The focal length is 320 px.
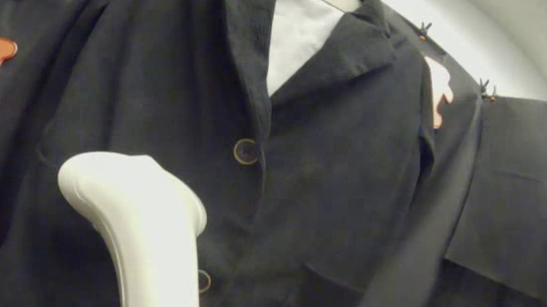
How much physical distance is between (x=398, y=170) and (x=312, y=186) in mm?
116

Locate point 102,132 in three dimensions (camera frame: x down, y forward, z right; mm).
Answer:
(-20, 192, -113)

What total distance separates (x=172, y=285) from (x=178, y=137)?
0.136 meters

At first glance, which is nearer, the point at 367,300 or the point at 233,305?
the point at 233,305

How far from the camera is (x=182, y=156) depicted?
0.710 feet

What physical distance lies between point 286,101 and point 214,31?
84mm

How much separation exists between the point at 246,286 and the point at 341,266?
0.093m

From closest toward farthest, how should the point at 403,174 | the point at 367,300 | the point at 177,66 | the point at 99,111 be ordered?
1. the point at 99,111
2. the point at 177,66
3. the point at 403,174
4. the point at 367,300

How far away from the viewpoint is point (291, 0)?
0.290 meters

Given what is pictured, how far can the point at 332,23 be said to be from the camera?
11.85 inches

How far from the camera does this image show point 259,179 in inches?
9.24

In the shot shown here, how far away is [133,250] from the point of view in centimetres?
10.6

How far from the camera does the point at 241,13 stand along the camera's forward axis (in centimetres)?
24.4

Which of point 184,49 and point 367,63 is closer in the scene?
point 184,49

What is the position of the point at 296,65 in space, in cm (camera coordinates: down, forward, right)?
(-8.7, 26.7, 2.4)

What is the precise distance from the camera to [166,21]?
0.741ft

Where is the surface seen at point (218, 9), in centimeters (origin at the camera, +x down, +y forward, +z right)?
(-14.1, 24.0, -3.4)

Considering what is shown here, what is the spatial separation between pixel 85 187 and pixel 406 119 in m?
0.322

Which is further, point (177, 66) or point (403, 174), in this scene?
point (403, 174)

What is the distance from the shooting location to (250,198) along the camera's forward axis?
0.762 ft

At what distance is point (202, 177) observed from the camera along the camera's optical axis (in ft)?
0.726

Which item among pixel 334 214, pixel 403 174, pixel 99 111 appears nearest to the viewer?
pixel 99 111

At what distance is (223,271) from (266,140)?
116 mm
